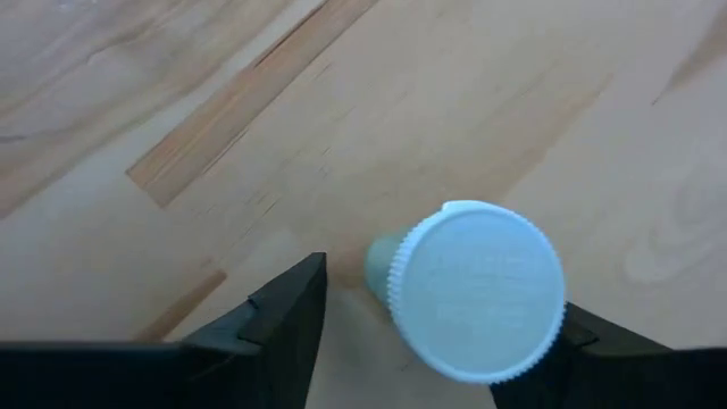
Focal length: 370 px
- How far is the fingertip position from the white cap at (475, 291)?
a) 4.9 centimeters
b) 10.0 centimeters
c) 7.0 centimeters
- a
